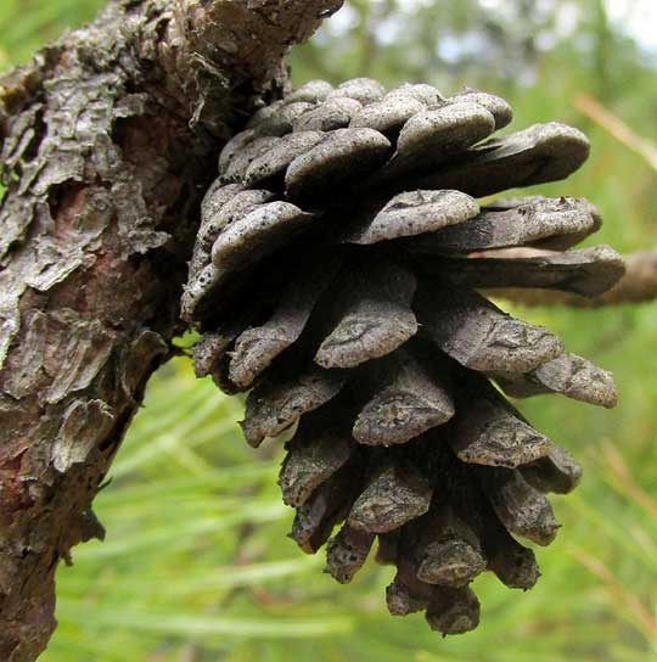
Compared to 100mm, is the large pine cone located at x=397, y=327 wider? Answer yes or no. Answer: No.
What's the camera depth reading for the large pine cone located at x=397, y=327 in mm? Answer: Approximately 113mm.
